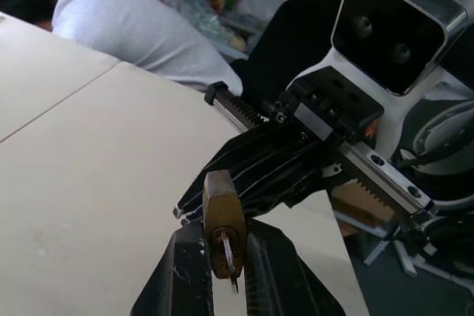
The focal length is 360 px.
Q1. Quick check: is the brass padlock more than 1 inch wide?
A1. No

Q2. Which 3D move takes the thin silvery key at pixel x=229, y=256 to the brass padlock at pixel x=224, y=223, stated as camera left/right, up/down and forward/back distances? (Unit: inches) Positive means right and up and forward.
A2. +0.0, +0.3, +0.2

